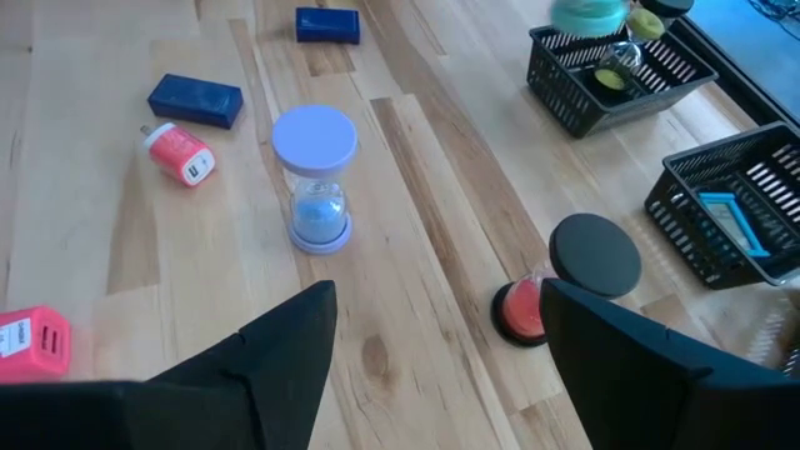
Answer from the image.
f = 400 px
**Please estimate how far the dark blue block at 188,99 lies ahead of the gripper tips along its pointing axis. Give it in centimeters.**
Roughly 23.7cm ahead of the tips.

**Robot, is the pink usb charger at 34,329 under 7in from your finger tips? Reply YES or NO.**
NO

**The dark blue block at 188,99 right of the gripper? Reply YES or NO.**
NO

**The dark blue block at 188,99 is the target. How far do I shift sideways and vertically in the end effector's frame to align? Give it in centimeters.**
Move the gripper 18.7cm left and 3.7cm up.

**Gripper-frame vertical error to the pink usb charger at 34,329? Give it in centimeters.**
It's 6.9cm down.

